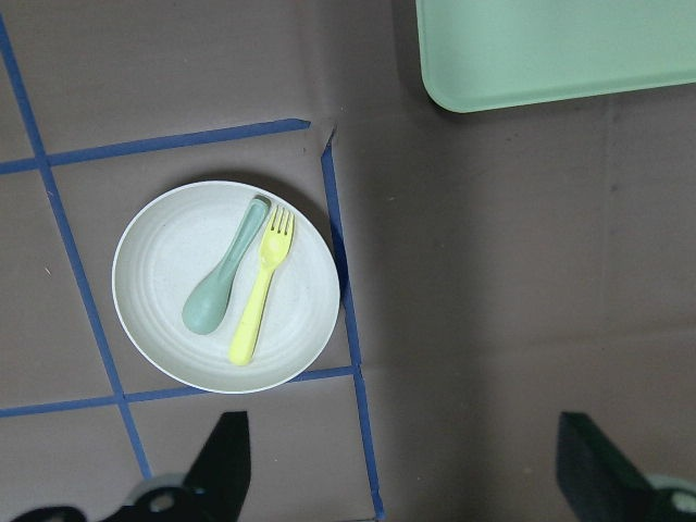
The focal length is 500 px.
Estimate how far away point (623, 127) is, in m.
0.425
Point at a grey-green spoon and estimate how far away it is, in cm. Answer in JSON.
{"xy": [203, 310], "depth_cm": 46.4}
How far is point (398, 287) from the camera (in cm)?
46.9
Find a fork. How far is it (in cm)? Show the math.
Pixel: (276, 239)
Edge pixels: (235, 363), (286, 210)
Apparent size = sqrt((286 - 235)^2 + (363 - 210)^2) = 161 px
Physical size: about 15.6 cm
Depth = focal length * physical size / apparent size = 500 * 15.6 / 161 = 48.4 cm
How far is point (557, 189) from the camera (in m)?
0.441
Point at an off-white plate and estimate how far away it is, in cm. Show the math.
Pixel: (177, 238)
Edge pixels: (112, 287), (338, 287)
Apparent size = 338 - 112 = 226 px
Physical size: about 20.8 cm
Depth = focal length * physical size / apparent size = 500 * 20.8 / 226 = 46.0 cm
